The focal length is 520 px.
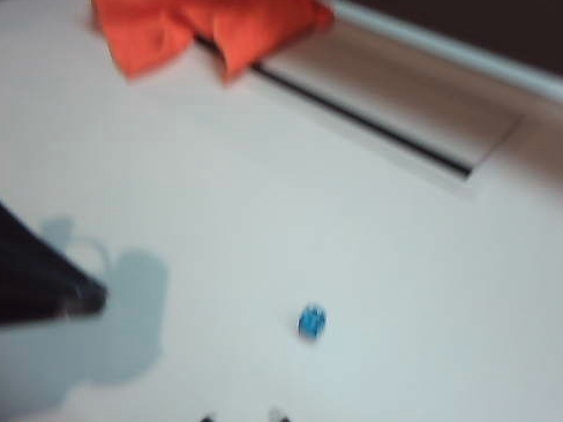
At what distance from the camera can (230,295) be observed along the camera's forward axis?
304 mm

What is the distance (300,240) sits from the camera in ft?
1.092

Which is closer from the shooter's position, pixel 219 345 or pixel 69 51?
pixel 219 345

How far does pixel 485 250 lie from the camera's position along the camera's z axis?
326mm

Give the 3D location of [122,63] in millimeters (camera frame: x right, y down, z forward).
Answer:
(-142, -132, 477)

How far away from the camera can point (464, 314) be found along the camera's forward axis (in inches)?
11.58

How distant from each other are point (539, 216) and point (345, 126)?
15.6cm

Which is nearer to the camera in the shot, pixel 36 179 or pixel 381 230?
pixel 381 230

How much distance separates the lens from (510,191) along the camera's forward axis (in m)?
0.362

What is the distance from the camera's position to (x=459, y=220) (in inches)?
13.52

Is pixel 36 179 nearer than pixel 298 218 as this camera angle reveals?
No

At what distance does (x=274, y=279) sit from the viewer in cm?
31.1

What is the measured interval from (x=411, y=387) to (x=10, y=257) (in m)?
0.193

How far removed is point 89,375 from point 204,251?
9.5cm

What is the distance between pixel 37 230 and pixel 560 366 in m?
0.317

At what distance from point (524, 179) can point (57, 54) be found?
0.418 m

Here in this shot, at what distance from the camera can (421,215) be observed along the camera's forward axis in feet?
1.141

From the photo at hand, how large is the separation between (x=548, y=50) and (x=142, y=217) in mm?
335

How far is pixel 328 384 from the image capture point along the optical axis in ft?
0.872

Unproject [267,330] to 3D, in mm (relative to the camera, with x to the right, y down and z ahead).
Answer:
(-8, 66, 288)

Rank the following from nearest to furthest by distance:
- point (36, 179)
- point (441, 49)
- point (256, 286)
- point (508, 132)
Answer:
point (256, 286) < point (36, 179) < point (508, 132) < point (441, 49)

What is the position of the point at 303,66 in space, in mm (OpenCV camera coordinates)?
(21, -132, 479)

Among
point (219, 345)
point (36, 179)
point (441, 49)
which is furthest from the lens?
point (441, 49)
